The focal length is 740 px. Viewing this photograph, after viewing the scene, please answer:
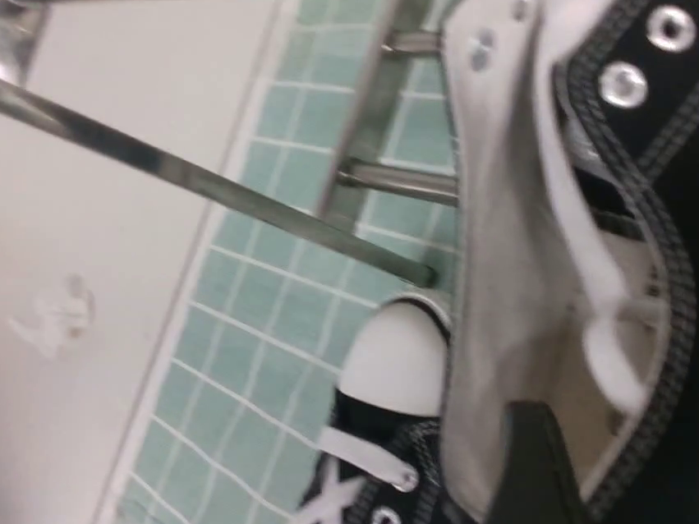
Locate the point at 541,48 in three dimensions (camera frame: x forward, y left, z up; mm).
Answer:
(180, -47, 52)

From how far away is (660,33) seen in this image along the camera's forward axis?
16.7 centimetres

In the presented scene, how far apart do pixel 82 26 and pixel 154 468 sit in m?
0.541

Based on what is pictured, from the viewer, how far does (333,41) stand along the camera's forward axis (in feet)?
1.572

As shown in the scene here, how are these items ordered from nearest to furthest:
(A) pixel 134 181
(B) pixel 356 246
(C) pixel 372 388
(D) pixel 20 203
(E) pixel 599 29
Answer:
(E) pixel 599 29
(C) pixel 372 388
(B) pixel 356 246
(A) pixel 134 181
(D) pixel 20 203

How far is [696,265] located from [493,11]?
3.11 inches

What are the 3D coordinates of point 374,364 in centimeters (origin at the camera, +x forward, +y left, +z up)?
(29.4, -1.0, -4.1)

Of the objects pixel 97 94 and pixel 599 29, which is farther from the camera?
pixel 97 94

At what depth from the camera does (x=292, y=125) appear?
0.490 m

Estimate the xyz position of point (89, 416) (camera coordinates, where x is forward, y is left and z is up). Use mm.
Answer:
(594, 202, -121)

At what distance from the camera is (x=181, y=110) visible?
24.51 inches

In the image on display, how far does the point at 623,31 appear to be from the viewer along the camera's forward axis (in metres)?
0.171

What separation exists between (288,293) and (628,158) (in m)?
0.303

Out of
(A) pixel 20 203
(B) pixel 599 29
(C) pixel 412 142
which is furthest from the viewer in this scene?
(A) pixel 20 203

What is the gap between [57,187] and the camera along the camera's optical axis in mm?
778

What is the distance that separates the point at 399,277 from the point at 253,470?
0.150m

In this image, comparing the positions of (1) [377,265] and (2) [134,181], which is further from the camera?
(2) [134,181]

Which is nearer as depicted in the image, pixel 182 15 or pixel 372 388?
pixel 372 388

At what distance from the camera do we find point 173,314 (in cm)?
54.4

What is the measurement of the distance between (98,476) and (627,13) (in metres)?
0.507

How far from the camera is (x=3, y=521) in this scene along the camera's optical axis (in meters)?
0.646

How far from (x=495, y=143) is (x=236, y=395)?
0.313m

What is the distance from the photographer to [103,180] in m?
0.703
